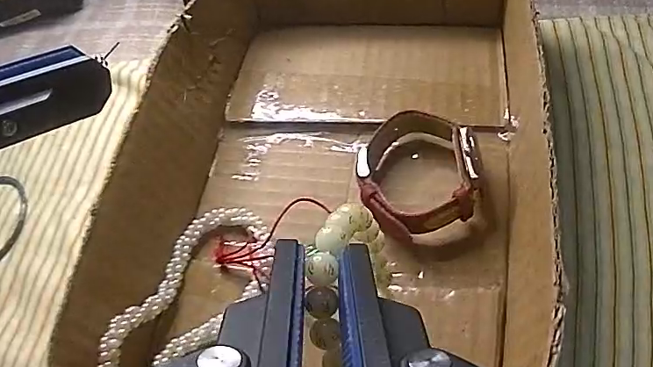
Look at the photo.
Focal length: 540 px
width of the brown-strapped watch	2.2 inches
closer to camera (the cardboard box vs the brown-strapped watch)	the brown-strapped watch
